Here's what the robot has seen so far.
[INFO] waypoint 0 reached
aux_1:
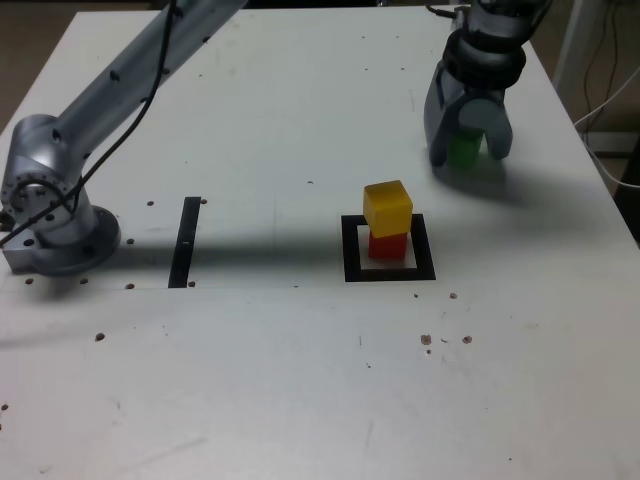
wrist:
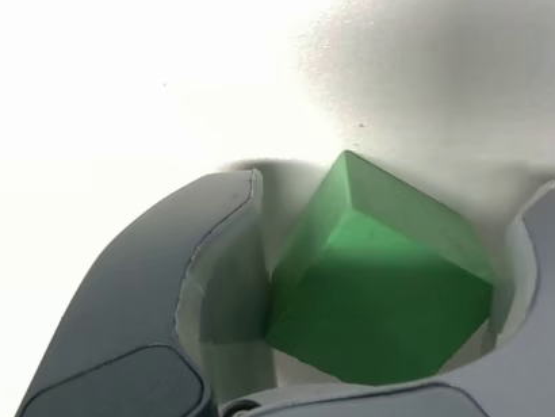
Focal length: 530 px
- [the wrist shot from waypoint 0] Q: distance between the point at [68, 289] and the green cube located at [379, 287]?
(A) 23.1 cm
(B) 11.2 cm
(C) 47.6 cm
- (B)
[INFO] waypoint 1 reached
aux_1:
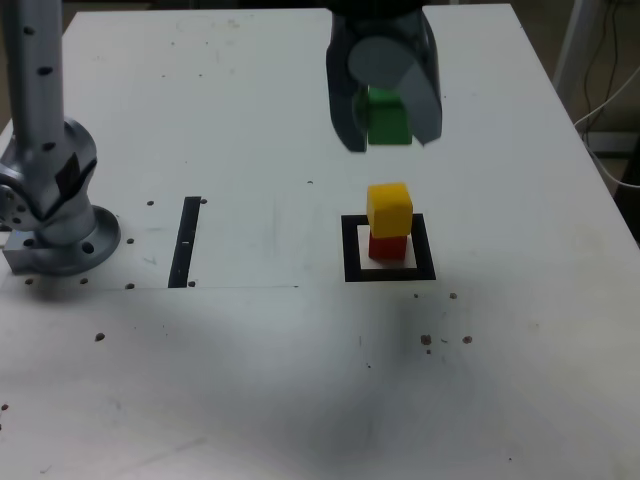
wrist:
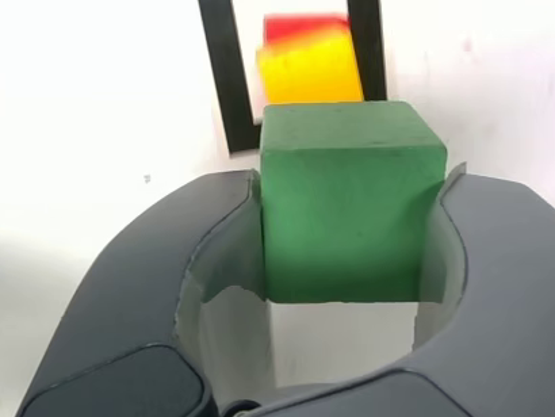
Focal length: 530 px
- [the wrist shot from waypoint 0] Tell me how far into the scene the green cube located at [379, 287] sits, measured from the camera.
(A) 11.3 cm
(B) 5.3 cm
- (A)
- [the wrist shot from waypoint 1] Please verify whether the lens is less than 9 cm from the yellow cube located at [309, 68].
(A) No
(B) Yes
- (A)
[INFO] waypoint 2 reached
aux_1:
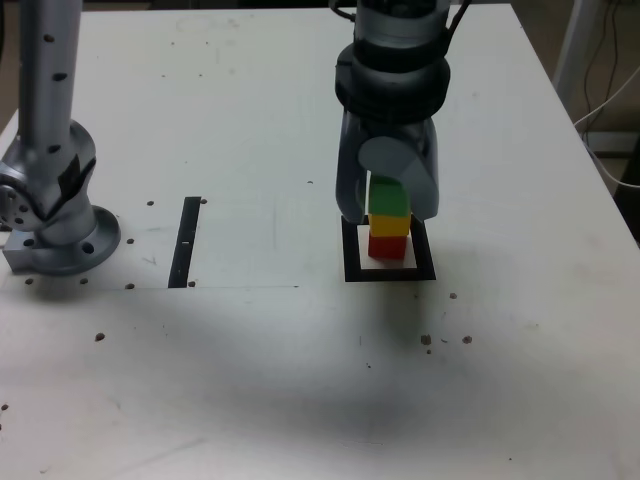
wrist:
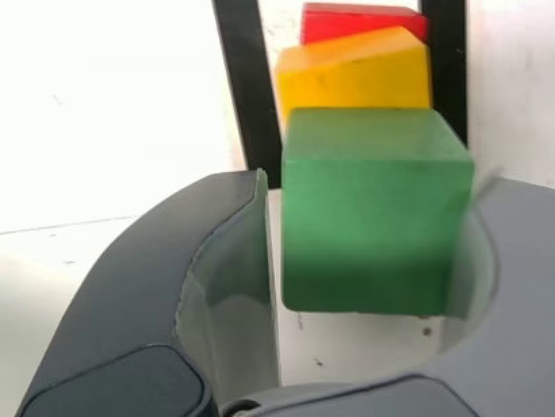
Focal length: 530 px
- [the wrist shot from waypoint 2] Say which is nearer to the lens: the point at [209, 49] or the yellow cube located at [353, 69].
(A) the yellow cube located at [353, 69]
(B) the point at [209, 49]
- (A)
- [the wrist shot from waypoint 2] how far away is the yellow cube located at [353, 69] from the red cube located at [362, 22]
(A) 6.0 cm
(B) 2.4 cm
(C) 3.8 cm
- (C)
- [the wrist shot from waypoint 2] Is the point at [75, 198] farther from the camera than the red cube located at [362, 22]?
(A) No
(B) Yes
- (B)
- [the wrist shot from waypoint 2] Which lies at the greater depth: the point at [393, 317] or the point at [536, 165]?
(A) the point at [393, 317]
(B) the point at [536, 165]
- (A)
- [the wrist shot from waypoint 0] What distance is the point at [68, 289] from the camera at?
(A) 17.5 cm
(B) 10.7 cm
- (A)
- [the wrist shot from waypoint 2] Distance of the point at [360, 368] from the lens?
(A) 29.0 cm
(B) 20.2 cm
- (A)
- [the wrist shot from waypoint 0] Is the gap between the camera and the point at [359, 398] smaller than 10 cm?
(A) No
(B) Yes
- (B)
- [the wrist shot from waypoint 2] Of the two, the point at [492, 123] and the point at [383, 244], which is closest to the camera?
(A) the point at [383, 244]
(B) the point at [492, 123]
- (A)
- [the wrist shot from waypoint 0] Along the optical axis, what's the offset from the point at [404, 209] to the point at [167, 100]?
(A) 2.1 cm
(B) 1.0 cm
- (A)
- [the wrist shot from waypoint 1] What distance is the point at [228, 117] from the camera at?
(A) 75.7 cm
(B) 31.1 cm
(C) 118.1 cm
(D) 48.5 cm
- (B)
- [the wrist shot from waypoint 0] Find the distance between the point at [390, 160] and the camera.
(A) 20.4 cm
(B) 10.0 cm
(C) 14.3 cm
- (C)
